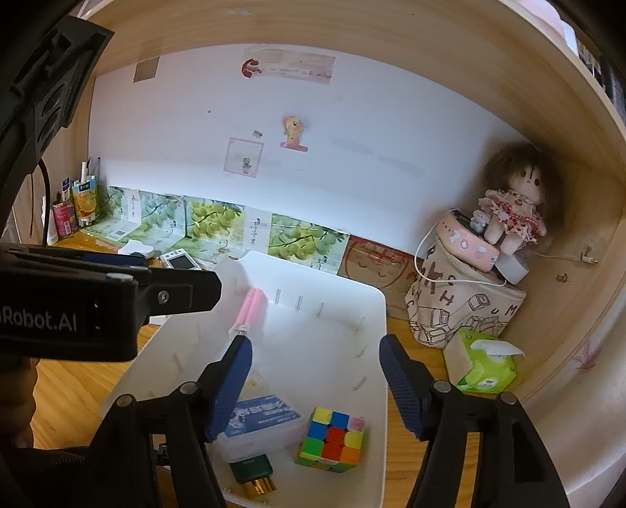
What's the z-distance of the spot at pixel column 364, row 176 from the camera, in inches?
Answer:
15.9 inches
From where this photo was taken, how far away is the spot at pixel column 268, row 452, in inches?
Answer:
8.3 inches
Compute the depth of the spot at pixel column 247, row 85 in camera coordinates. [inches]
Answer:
12.9 inches
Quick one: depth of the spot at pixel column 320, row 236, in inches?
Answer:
18.7 inches
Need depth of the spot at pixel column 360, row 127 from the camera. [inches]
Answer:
14.0 inches
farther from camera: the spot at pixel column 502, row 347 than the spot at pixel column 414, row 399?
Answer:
yes
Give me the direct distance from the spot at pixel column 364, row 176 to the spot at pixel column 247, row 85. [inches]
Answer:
11.1 inches
